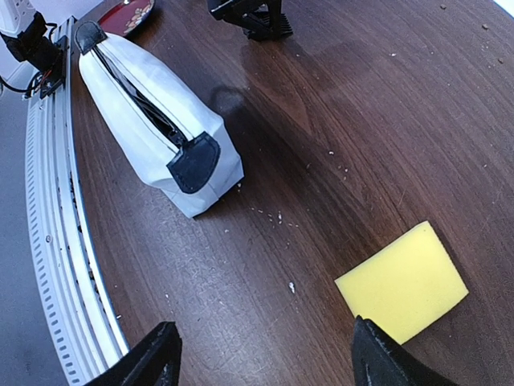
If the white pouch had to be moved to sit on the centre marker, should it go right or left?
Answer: right
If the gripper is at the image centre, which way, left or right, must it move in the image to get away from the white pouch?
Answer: right
